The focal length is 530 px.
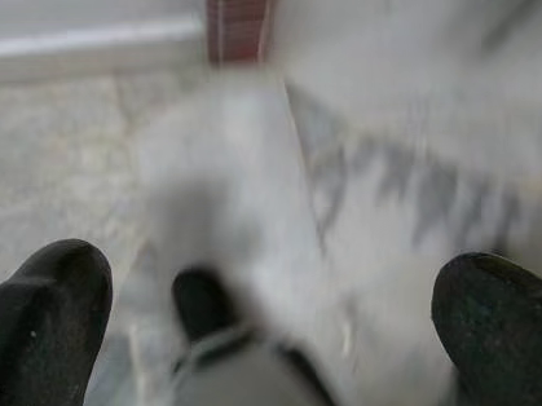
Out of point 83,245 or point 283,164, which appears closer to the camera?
point 83,245

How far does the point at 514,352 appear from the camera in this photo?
80mm

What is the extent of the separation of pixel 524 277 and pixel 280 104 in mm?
612

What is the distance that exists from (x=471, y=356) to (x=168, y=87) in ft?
2.055

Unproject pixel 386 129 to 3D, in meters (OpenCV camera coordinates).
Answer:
(0.148, -0.094, 0.692)

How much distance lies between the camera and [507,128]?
71.4cm

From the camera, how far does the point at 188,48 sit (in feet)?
2.078

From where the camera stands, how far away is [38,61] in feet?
1.993

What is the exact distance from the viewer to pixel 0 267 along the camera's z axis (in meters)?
0.619

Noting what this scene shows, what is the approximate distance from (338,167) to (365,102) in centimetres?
9.2

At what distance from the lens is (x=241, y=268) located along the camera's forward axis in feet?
2.138

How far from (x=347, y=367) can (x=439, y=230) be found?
0.685 feet

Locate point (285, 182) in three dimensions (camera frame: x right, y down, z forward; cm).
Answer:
(1.8, -2.5, 67.1)

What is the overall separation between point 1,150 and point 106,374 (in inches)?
12.00

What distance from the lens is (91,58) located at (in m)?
0.623

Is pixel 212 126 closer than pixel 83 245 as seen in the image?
No

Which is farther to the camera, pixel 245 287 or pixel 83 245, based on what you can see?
pixel 245 287

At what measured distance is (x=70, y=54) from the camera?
60.6 cm

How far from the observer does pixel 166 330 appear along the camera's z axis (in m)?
0.630

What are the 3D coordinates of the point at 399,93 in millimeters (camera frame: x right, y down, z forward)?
(165, -141, 700)

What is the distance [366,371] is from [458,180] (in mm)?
271
